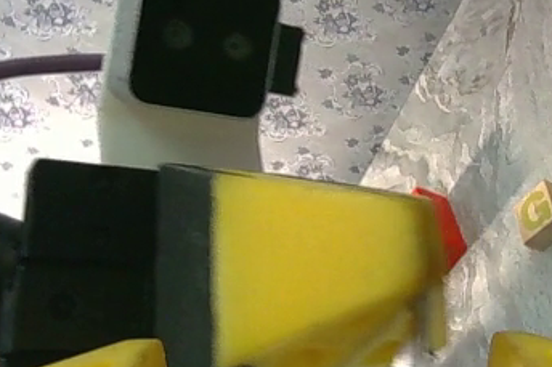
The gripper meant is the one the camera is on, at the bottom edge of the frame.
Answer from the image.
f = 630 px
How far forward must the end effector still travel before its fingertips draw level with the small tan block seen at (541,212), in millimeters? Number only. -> 240
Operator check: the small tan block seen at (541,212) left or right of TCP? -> right
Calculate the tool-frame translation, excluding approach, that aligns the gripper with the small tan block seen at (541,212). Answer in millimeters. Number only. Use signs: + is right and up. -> 129, -128
